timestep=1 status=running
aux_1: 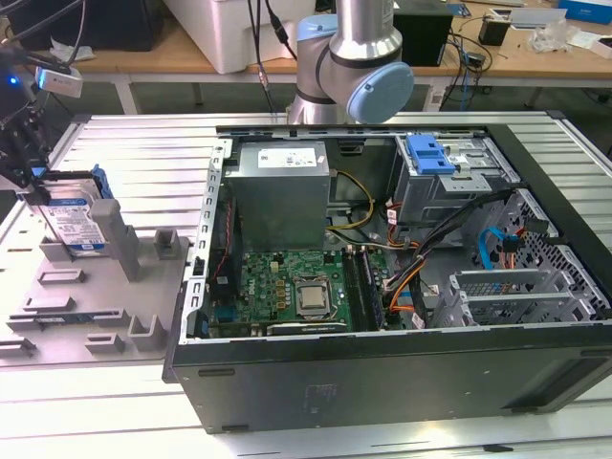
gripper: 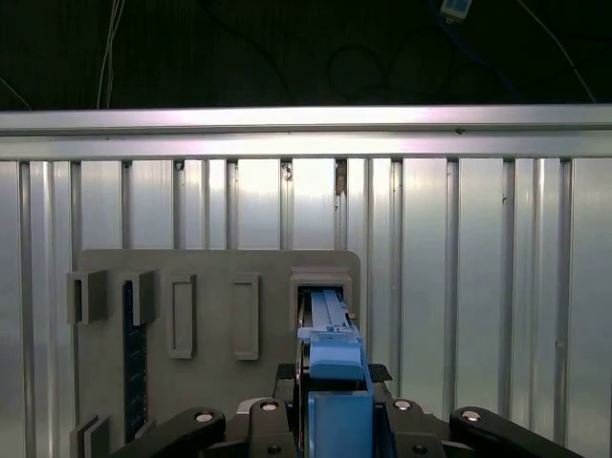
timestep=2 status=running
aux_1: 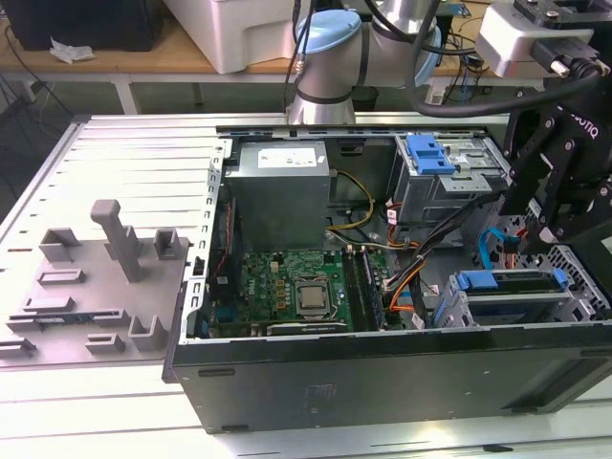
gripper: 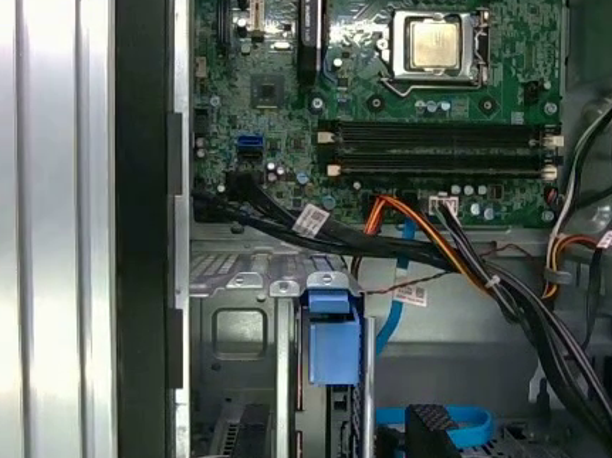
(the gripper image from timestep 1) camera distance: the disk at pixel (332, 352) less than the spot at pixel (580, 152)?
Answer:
Yep.
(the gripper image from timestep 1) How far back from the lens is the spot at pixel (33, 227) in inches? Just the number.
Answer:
11
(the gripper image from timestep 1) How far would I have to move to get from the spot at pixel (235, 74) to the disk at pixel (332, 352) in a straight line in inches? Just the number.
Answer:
44
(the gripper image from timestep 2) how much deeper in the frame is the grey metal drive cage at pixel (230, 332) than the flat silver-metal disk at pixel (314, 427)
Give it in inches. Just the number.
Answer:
6
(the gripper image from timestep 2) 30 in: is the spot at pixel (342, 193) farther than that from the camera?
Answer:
Nope.
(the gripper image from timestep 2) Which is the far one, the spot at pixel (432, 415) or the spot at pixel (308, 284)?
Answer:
spot at pixel (308, 284)
